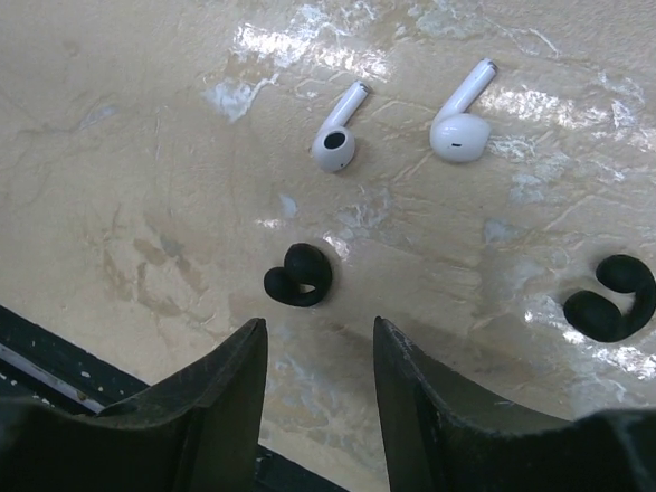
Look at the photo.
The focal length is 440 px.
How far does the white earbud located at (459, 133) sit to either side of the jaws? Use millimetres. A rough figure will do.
From here, 43 mm to the right.

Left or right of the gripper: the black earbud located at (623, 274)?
I'd say right.

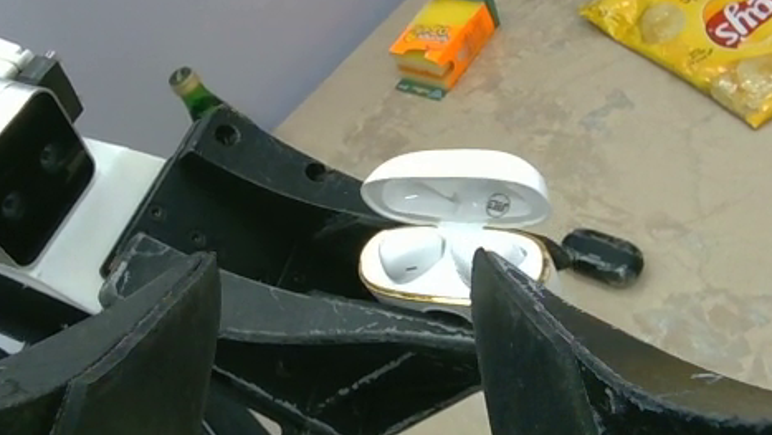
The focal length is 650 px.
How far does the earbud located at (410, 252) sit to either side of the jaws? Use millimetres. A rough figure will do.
From here, 18 mm to the right.

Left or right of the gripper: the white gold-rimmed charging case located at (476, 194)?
I'd say right.

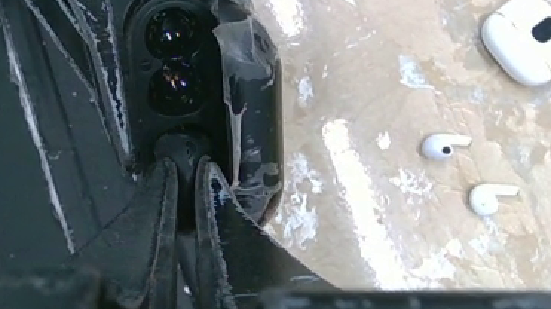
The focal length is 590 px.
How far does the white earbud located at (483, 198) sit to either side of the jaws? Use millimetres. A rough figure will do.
From here, 176 mm to the right.

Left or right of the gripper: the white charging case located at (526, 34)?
I'd say right.

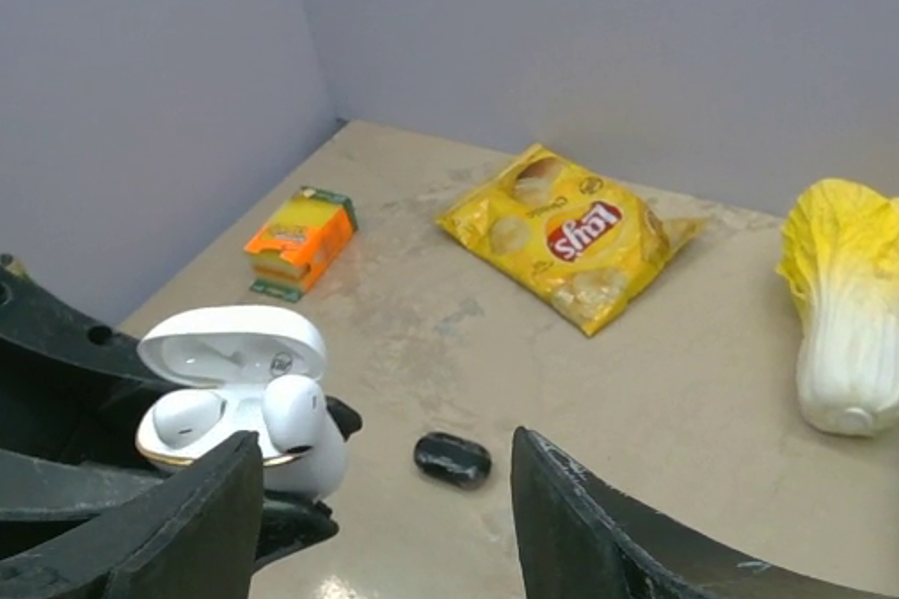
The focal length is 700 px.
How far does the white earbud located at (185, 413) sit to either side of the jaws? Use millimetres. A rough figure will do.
From here, 50 mm to the left.

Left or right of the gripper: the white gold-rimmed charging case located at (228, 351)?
I'd say left.

